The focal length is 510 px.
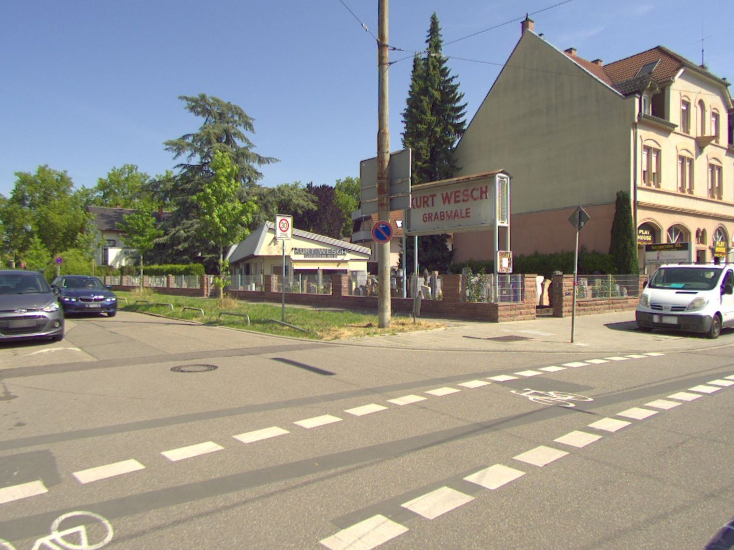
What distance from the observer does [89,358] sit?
846 centimetres

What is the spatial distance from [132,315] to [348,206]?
896 cm

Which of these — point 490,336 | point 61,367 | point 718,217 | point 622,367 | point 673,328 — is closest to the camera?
point 61,367

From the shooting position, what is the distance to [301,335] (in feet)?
38.7

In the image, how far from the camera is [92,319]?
50.7 ft

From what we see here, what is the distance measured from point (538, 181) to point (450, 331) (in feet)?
68.8

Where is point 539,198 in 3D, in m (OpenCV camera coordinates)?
(10.68, -4.59, 33.03)

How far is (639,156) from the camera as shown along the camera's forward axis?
90.9ft

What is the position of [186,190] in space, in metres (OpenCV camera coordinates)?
(-7.01, -3.17, 19.49)

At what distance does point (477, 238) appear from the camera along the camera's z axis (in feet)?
114

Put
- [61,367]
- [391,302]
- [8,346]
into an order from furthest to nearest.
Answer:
[391,302]
[8,346]
[61,367]

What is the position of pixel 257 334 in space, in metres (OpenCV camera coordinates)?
(-2.61, 1.37, 12.06)

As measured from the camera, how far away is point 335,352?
31.0ft

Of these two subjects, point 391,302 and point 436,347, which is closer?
point 436,347

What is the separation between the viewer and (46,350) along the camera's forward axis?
9.11 m

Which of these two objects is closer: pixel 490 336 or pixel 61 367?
pixel 61 367

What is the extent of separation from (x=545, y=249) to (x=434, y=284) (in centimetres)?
1639

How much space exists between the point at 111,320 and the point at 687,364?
14517mm

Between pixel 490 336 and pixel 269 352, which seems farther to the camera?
pixel 490 336

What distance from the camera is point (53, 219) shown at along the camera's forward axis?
7364 centimetres

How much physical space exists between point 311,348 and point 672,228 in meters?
27.8

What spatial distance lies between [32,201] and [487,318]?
8275 cm

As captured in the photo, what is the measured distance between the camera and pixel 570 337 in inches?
498
